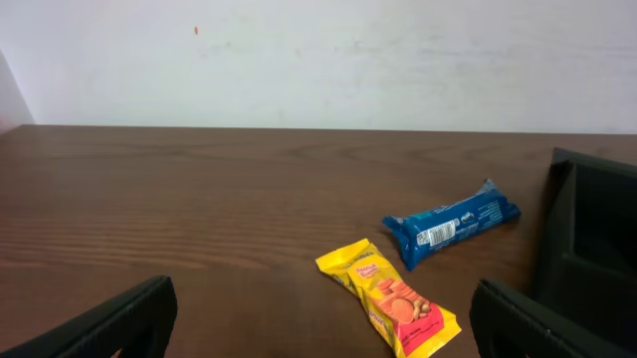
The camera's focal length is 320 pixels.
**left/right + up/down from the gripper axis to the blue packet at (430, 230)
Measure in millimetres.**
right 107 millimeters / down 109 millimeters

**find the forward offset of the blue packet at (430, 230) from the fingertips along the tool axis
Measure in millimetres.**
approx. 189 millimeters

